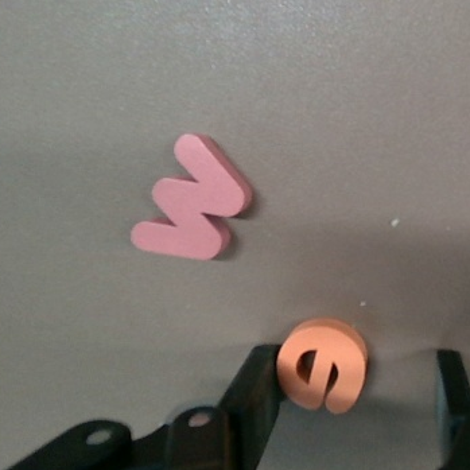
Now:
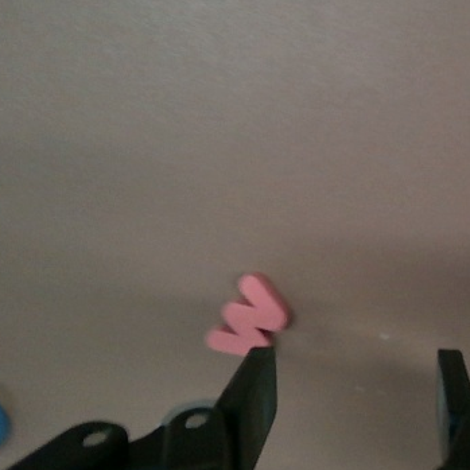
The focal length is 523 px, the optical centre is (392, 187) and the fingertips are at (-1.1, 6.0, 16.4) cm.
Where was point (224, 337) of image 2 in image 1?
[157, 230]
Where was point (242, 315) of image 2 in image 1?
[182, 196]
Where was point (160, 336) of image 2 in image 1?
[68, 235]
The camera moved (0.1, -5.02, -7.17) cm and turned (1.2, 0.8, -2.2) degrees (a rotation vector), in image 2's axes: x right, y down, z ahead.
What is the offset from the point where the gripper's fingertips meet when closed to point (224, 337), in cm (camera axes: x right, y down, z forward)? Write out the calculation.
Same point in image 1: (157, 230)
Lens distortion: small
Corrected for the turn = (157, 230) rotated by (-1.2, -0.8, 2.2) degrees = (146, 232)
Disparity in y = 232 - 337 = -105 px
Pixels from centre = 232 - 187 = 45 px
Depth = (focal length × move down - pixels from centre × move ahead) / disparity = (523 × (-5.02) - 45 × (-7.17)) / (-105) = (-2625.46 - (-322.65)) / (-105) = -2302.81 / (-105) = 21.9 cm
Right of the camera = (x - centre x) × depth / focal length = (224 - 392) × 21.9 / 523 = -7.0 cm
Down from the camera = (y - centre y) × depth / focal length = (337 - 187) × 21.9 / 523 = 6.3 cm
From the fingertips = (right, down, depth) - fingertips = (-7.0, 6.3, 21.9) - (-1.1, 6.0, 16.4) = (-5.9, 0.3, 5.5) cm
Between the fingers? no
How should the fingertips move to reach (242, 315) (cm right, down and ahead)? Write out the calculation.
Same point in image 1: (182, 196)
Lens distortion: small
Corrected for the turn = (182, 196) rotated by (-1.2, -0.8, 2.2) degrees = (173, 199)
Disparity in y = 199 - 315 = -116 px
Pixels from centre = 199 - 187 = 12 px
Depth = (focal length × move down - pixels from centre × move ahead) / disparity = (523 × (-5.02) - 12 × (-7.17)) / (-116) = (-2625.46 - (-86.04)) / (-116) = -2539.42 / (-116) = 21.9 cm
Right of the camera = (x - centre x) × depth / focal length = (242 - 392) × 21.9 / 523 = -6.3 cm
Down from the camera = (y - centre y) × depth / focal length = (315 - 187) × 21.9 / 523 = 5.4 cm
From the fingertips = (right, down, depth) - fingertips = (-6.3, 5.4, 21.9) - (-1.1, 6.0, 16.4) = (-5.2, -0.6, 5.5) cm
Between the fingers? no
